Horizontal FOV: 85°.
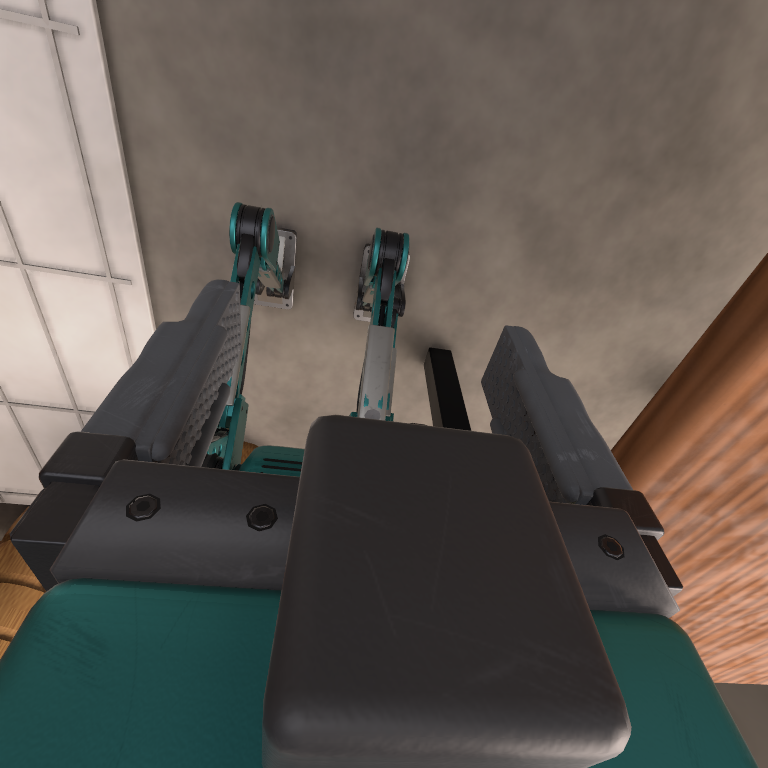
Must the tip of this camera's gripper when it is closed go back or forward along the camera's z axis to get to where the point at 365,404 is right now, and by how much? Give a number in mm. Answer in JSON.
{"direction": "forward", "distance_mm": 409}

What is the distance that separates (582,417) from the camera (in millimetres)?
119

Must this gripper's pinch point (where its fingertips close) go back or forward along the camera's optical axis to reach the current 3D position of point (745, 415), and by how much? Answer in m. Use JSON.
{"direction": "forward", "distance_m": 0.145}

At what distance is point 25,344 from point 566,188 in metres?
1.470

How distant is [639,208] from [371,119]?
0.655 metres

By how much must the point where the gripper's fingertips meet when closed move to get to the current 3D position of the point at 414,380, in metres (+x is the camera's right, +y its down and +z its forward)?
(0.100, 0.007, 1.151)

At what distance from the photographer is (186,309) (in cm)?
113.3

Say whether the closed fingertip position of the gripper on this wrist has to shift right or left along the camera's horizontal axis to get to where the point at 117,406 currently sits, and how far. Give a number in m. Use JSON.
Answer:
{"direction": "left", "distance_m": 0.053}

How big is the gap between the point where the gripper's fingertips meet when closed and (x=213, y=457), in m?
0.459

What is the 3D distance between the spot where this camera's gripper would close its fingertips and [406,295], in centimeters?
99.0

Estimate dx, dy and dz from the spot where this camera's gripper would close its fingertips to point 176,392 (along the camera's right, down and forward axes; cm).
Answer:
(-4.4, 2.0, -6.0)

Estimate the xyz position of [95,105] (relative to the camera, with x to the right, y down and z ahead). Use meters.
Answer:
(-0.564, -0.544, 0.817)

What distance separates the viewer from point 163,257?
1040 mm

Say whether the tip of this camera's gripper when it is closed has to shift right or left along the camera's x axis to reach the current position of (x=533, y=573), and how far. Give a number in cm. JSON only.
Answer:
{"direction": "right", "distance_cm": 2.0}

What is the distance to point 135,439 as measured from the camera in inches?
3.35

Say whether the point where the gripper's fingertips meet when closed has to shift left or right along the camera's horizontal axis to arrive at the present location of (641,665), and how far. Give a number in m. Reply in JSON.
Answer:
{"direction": "right", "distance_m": 0.041}

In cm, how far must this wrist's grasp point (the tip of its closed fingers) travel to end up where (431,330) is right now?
105.3

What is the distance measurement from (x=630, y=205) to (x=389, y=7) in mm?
667

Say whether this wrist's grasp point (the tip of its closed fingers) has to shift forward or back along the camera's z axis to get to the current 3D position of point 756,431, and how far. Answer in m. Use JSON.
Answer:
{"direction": "forward", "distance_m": 0.156}

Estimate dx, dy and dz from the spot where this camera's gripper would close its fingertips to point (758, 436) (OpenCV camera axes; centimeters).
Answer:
(28.9, 5.8, 16.0)
